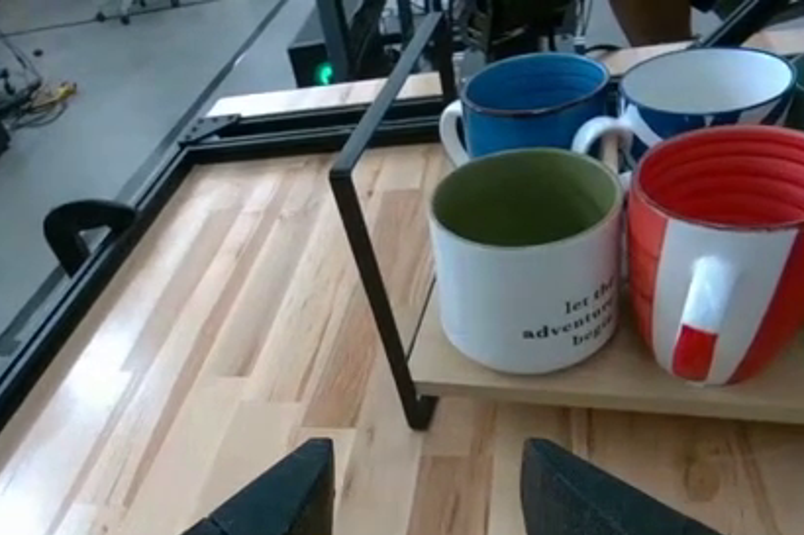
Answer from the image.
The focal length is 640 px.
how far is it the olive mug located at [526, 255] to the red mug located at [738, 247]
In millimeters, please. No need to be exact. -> 85 mm
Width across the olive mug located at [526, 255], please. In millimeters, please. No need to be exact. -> 91 mm
